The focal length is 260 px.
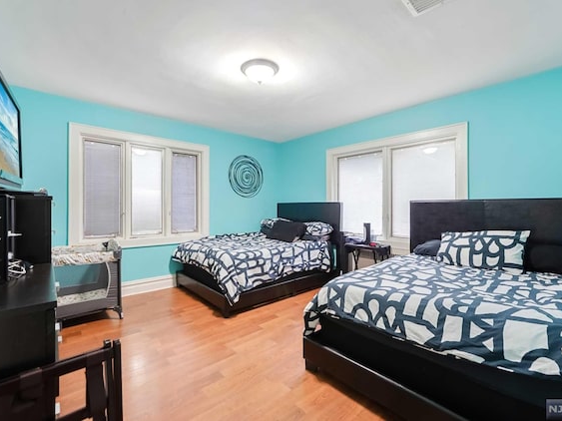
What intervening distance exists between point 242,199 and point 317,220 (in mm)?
1386

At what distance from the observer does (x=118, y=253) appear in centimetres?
278

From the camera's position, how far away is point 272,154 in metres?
5.18

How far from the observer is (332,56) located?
2.26 metres

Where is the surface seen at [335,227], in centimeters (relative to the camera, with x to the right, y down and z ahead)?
(85, 27, 414)

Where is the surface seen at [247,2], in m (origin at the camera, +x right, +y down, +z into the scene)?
(-0.22, -1.31, 1.65)

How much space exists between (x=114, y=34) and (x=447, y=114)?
3434mm

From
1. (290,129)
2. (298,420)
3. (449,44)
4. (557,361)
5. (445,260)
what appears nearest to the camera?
(557,361)

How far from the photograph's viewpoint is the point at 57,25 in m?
1.82

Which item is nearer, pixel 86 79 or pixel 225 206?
pixel 86 79

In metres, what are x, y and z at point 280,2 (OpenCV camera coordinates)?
(-0.01, -1.31, 1.65)

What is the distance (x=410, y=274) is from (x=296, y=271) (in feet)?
5.40

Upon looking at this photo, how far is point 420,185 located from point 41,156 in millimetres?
4536

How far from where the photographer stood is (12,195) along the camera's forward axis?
55.7 inches

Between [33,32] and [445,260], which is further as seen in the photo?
[445,260]

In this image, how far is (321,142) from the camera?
4523 mm

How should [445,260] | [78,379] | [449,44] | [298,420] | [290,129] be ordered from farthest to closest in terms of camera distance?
[290,129]
[445,260]
[449,44]
[78,379]
[298,420]

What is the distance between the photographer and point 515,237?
234cm

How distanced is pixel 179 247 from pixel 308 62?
2861 millimetres

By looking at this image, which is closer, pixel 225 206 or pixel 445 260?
pixel 445 260

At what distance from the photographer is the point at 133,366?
194 cm

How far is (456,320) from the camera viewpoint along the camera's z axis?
137 cm

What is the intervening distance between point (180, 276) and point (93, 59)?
2740mm
